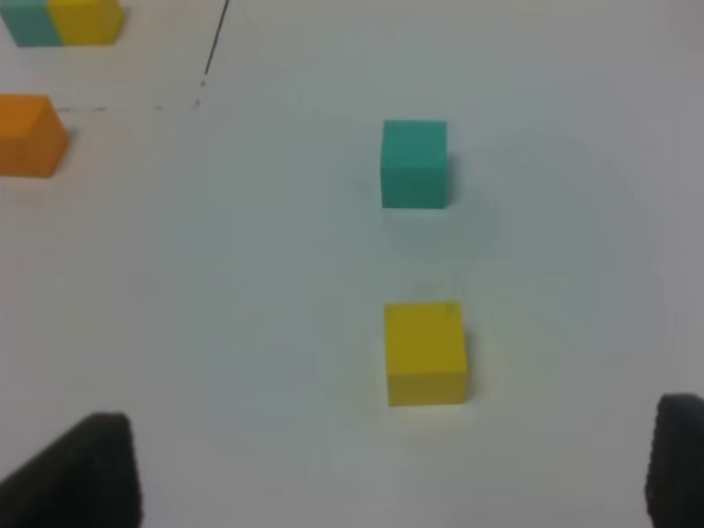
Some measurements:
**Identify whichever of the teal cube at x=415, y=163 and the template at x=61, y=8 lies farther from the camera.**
My answer is the template.

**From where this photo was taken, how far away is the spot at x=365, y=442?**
Close to 36.2 centimetres.

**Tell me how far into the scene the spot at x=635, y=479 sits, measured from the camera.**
Around 34.3 centimetres.

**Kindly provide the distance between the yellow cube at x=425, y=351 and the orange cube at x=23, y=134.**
Straight line: 29.2 centimetres.

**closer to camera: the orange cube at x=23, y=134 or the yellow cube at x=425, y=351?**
The yellow cube is nearer the lens.

